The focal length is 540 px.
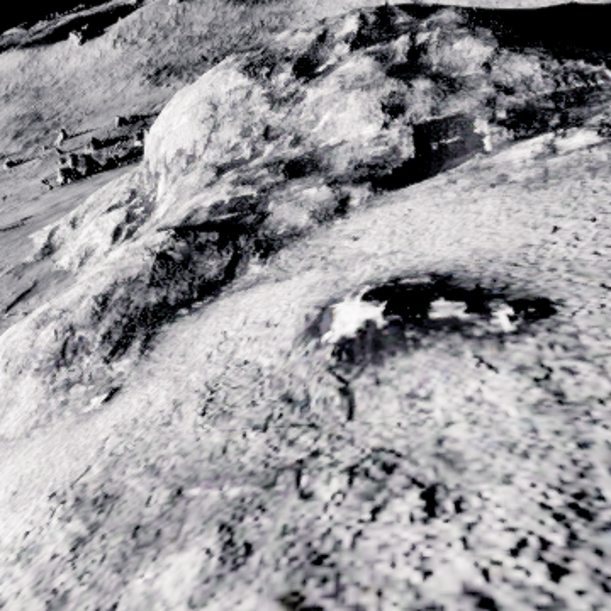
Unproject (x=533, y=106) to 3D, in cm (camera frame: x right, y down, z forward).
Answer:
(178, -158, 483)

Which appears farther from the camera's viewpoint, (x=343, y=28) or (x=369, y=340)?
(x=343, y=28)

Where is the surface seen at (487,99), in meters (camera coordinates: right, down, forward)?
(1.49, -1.73, 5.05)

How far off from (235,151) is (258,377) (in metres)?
4.38

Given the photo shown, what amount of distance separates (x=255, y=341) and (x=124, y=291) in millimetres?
1693

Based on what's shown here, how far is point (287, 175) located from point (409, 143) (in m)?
1.08

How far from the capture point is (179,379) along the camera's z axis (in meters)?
2.59

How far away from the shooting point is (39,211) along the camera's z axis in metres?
18.3

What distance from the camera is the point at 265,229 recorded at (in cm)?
416

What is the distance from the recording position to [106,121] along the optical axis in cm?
5823

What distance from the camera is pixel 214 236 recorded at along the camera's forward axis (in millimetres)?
4185

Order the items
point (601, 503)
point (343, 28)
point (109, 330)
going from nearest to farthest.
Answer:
point (601, 503)
point (109, 330)
point (343, 28)

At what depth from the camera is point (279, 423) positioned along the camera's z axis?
1.98 metres

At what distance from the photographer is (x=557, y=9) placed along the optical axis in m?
7.12

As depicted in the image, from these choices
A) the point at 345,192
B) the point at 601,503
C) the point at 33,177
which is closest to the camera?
the point at 601,503

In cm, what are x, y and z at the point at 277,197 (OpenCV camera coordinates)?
(-27, -91, 474)

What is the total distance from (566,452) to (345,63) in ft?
18.7

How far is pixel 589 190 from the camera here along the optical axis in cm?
305

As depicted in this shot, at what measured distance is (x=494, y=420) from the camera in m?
1.66

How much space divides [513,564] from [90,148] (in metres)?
51.3

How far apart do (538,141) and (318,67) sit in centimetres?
338

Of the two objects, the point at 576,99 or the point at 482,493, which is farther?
the point at 576,99
